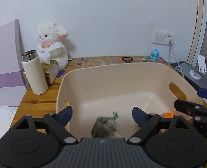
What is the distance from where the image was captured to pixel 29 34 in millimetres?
465

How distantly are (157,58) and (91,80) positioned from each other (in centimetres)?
47.5

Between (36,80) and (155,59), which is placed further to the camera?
(155,59)

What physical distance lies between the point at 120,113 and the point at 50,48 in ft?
1.230

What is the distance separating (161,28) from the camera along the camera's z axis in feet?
1.791

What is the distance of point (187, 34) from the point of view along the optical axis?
572 mm

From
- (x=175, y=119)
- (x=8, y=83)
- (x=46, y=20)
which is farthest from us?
(x=8, y=83)

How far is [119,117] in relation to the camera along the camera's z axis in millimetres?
289

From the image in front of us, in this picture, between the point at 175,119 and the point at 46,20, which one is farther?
the point at 46,20

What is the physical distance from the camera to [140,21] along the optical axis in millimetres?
512

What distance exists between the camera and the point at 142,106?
0.319 m

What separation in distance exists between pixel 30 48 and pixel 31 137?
0.639 meters

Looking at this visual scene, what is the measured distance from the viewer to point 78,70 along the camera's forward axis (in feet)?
0.860

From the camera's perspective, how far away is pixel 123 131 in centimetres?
25.3

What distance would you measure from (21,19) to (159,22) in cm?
78.9

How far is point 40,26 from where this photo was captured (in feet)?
1.276

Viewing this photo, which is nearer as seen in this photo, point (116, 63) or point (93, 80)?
point (93, 80)

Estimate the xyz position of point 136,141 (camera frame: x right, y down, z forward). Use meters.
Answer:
(0.020, 0.035, 0.059)

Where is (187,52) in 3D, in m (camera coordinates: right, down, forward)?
(0.678, -0.247, 0.671)

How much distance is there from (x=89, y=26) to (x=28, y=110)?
1.541 feet

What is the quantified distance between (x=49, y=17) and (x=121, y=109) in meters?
0.537

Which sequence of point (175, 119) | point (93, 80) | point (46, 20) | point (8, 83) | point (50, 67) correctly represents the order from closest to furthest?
1. point (175, 119)
2. point (93, 80)
3. point (50, 67)
4. point (46, 20)
5. point (8, 83)

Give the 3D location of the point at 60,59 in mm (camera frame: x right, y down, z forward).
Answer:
(-196, -108, 469)
